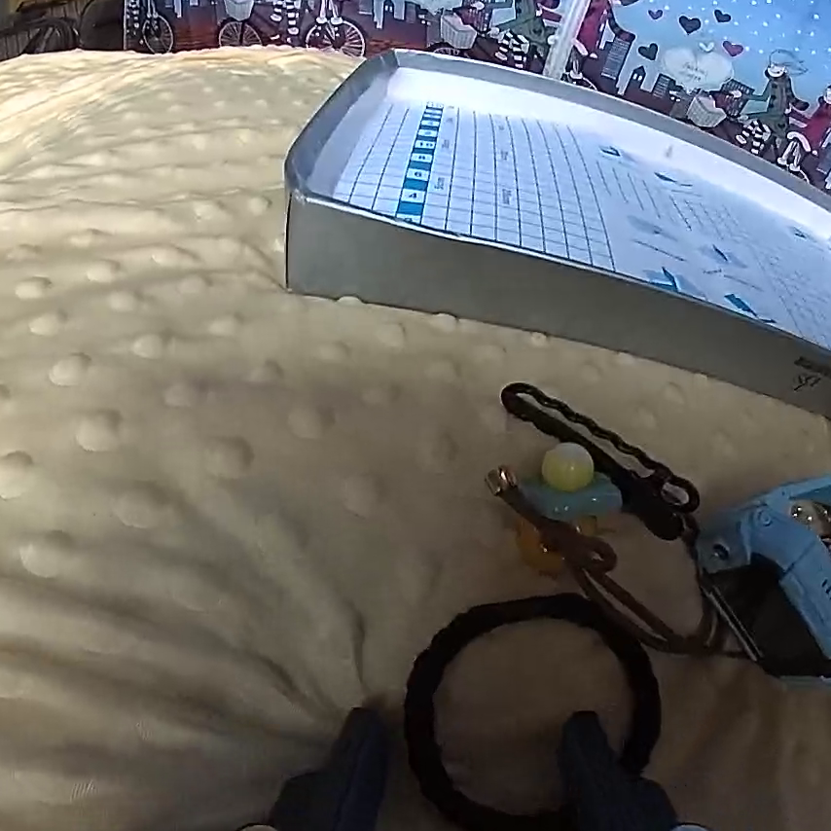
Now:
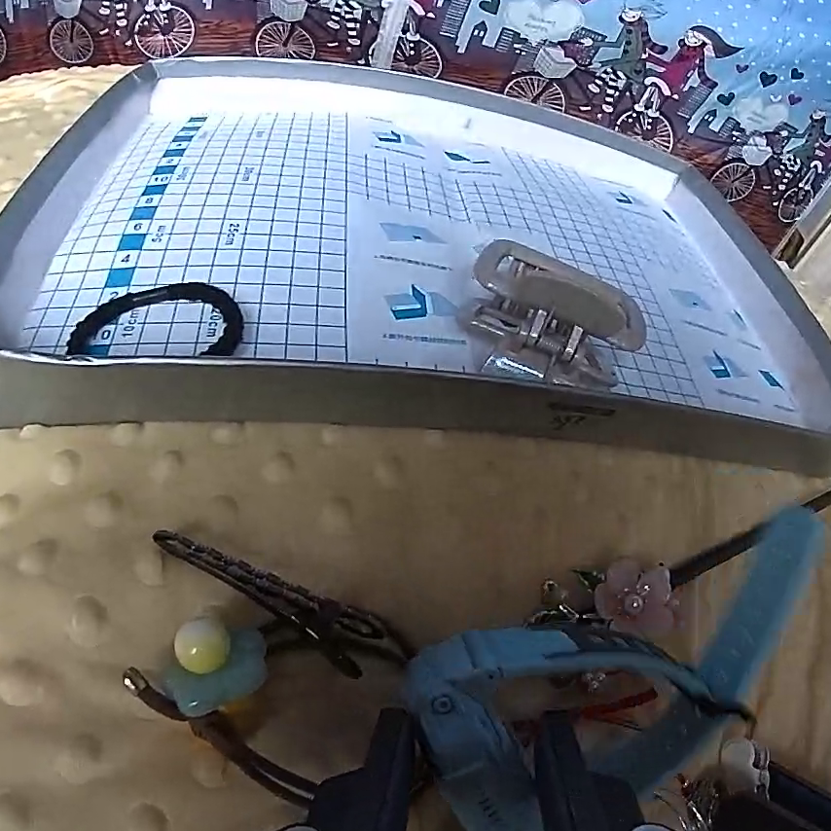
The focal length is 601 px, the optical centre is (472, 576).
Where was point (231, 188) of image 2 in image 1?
[493, 162]
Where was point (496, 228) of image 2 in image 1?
[711, 237]
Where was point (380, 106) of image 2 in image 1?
[596, 124]
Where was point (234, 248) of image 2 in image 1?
[511, 207]
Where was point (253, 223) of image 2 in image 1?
[522, 192]
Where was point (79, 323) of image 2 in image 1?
hidden
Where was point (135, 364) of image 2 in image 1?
[491, 252]
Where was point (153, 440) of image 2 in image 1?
[471, 332]
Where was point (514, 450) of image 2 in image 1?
[761, 402]
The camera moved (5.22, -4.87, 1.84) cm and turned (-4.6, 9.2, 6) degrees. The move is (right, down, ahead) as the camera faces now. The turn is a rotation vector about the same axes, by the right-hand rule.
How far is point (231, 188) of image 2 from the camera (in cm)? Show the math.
In image 1: (493, 162)
Lens distortion: too large to triangulate
Estimated depth: about 19.7 cm
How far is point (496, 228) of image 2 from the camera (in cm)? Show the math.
In image 1: (711, 237)
Lens distortion: too large to triangulate
Estimated depth: about 24.0 cm
